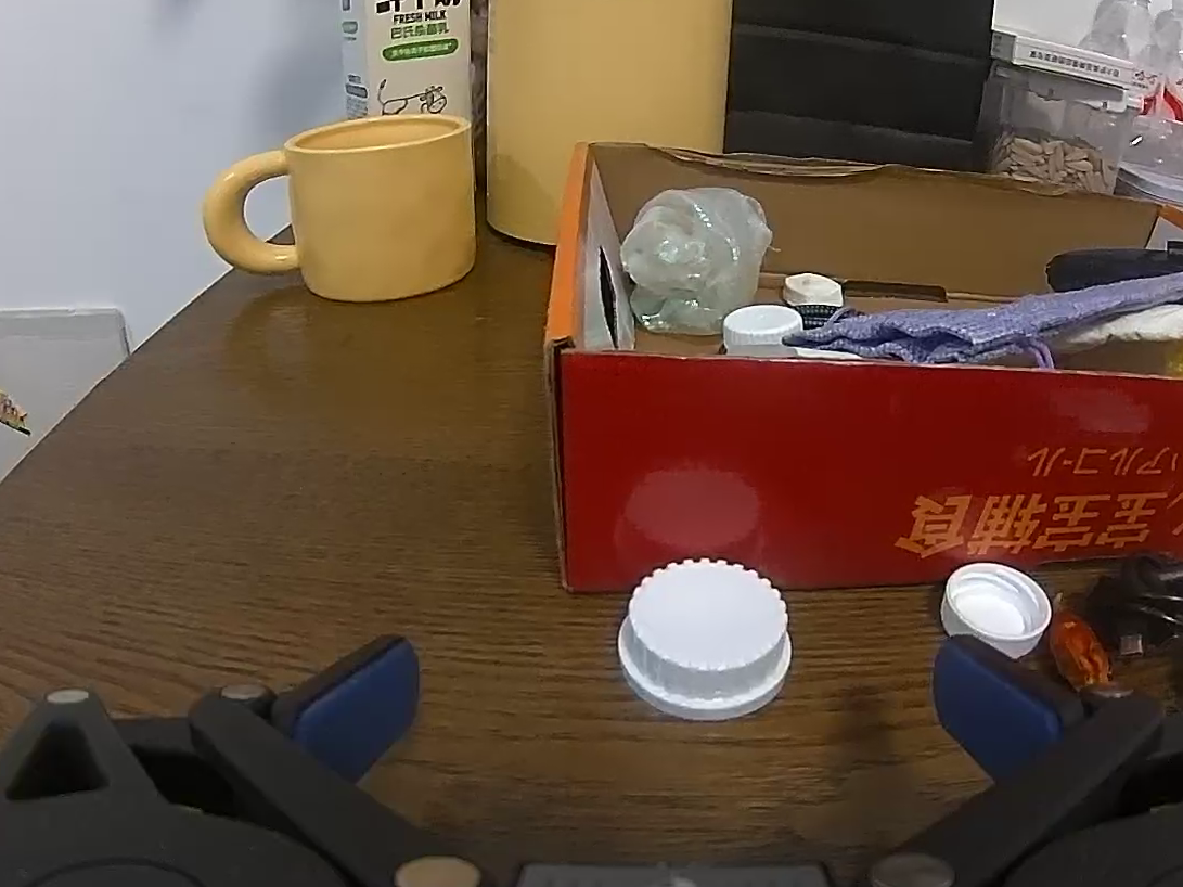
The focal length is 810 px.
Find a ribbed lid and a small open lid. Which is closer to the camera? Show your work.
Ribbed lid: at (704, 652), depth ≈ 17.4 cm
Small open lid: at (993, 611), depth ≈ 19.7 cm
Comparison: 17.4 < 19.7
Answer: ribbed lid
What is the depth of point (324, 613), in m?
0.196
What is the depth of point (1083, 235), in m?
0.397
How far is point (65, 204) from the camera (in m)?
0.663
